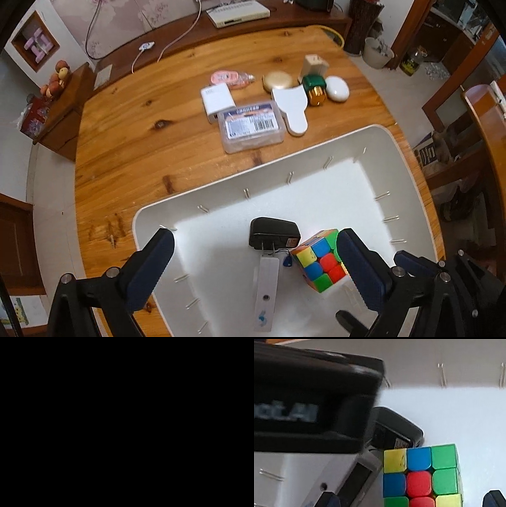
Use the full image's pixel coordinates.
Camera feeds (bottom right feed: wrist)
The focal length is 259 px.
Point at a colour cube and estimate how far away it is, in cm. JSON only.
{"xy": [423, 484], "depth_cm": 17.3}
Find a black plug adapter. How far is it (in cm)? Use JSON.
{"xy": [396, 431], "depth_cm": 21.6}
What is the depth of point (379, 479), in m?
0.236
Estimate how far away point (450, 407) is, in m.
0.248
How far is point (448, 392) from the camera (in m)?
0.254
